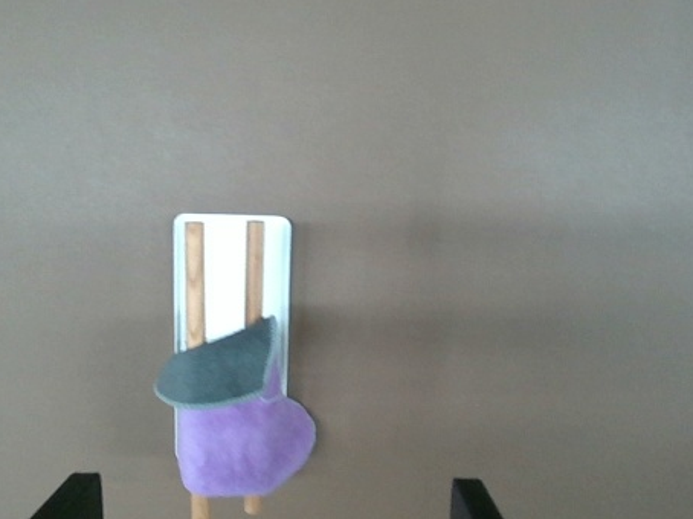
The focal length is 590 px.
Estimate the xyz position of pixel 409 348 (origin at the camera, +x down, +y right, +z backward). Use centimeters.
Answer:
(8.6, 6.0, -57.2)

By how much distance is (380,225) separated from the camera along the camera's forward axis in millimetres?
556

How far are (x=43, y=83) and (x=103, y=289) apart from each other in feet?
0.624

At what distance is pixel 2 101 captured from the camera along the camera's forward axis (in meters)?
0.514

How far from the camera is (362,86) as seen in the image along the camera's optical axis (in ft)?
1.776

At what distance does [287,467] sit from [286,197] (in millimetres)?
239

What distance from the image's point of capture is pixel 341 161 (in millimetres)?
546

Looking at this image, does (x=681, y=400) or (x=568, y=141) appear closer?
(x=568, y=141)

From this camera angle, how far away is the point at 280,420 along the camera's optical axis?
485 millimetres

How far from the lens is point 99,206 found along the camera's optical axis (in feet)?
1.743

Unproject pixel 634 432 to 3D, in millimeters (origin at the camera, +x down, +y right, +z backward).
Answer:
(175, 289, -600)

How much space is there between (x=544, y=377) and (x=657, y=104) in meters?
0.277

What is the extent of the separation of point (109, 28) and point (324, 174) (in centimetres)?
22.8

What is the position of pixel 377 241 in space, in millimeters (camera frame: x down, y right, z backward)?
(-16, 28, -558)

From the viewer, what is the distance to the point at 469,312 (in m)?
0.573

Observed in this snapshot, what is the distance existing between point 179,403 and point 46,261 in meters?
0.216

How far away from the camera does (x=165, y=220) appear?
53.8cm

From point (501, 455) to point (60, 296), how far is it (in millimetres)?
455

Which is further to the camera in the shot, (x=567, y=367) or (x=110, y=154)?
(x=567, y=367)

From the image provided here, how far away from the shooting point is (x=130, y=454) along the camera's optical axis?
0.559 metres
